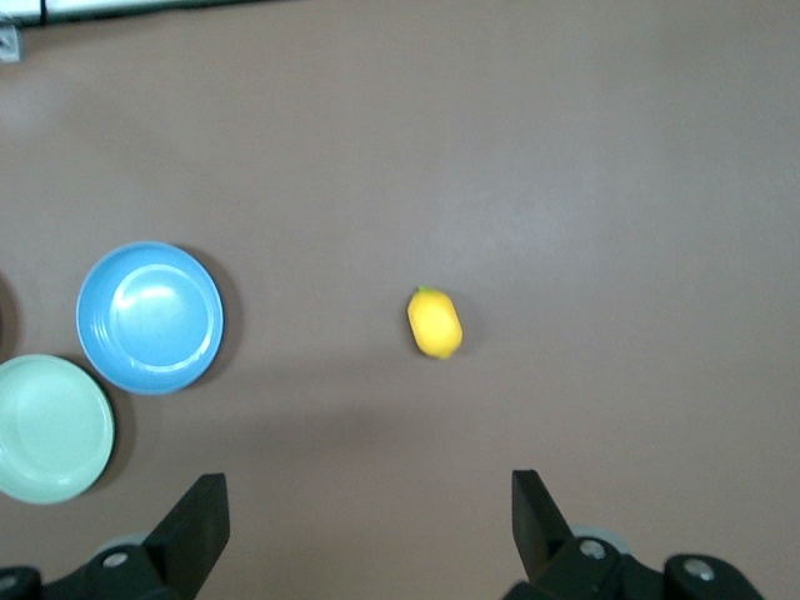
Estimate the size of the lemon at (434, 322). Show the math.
Real span: about 9.0 cm
Edges: (423, 287), (446, 358)
Span in pixels = sqrt((446 - 423)^2 + (358 - 287)^2) = 75 px
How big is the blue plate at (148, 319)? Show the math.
Real span: about 19.7 cm
Edges: (141, 242), (158, 392)
Span in pixels = sqrt((158 - 141)^2 + (392 - 242)^2) = 151 px
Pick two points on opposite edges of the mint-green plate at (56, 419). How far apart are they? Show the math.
Real span: about 19.4 cm
Edges: (56, 358), (56, 501)
Span in pixels = 501 - 358 = 143 px
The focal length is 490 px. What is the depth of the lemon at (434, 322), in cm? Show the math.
Depth = focal length * real span / span in pixels = 490 * 9.0 / 75 = 58.8 cm
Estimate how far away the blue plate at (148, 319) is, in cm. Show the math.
Depth = focal length * real span / span in pixels = 490 * 19.7 / 151 = 63.9 cm
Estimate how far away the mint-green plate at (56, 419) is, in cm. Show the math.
Depth = focal length * real span / span in pixels = 490 * 19.4 / 143 = 66.5 cm
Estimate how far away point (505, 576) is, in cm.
63.6
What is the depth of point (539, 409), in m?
0.625
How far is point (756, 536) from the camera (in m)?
0.616
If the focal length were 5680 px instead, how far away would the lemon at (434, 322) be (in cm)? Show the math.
Depth = focal length * real span / span in pixels = 5680 * 9.0 / 75 = 681.6 cm
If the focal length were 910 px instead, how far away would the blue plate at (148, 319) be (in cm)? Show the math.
Depth = focal length * real span / span in pixels = 910 * 19.7 / 151 = 118.7 cm
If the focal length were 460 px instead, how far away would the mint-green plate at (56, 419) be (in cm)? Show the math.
Depth = focal length * real span / span in pixels = 460 * 19.4 / 143 = 62.4 cm
